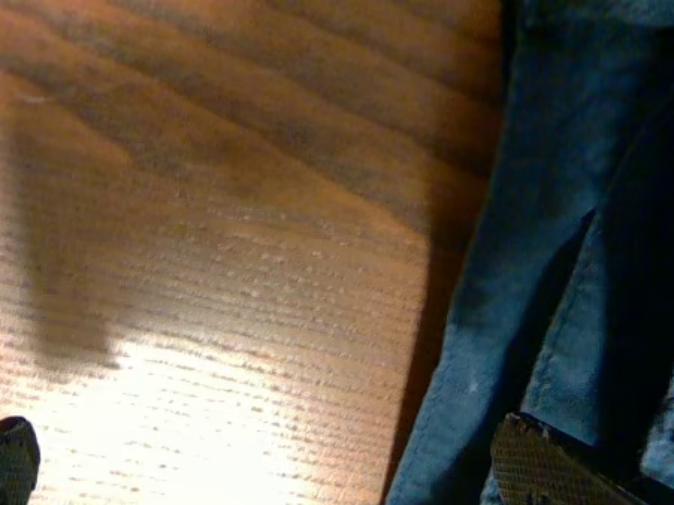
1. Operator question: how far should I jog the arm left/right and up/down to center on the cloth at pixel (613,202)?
right 3.4 inches, up 1.4 inches
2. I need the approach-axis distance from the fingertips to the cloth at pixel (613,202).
1.6 inches
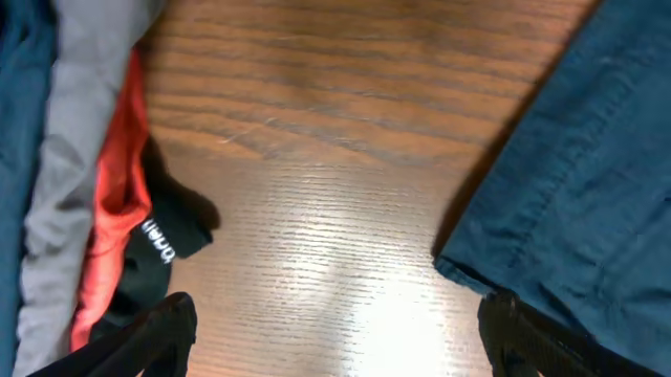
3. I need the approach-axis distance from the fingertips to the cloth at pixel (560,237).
4.1 inches
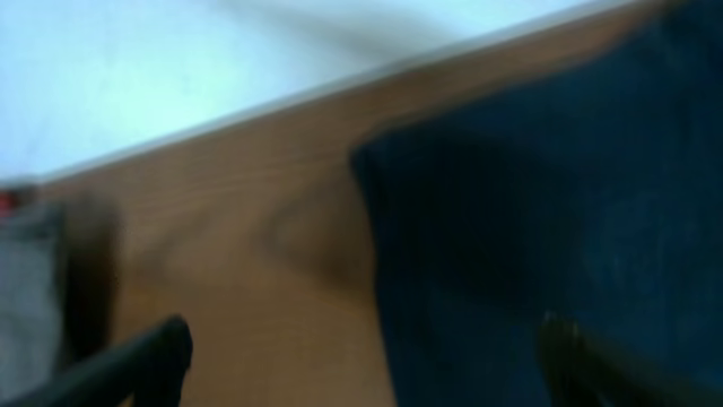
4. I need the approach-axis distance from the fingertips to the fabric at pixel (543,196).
5.0 inches
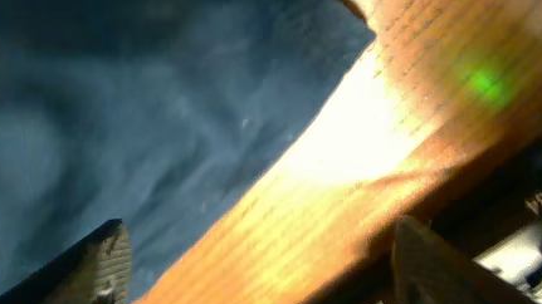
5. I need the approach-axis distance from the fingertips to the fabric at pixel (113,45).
1.6 inches
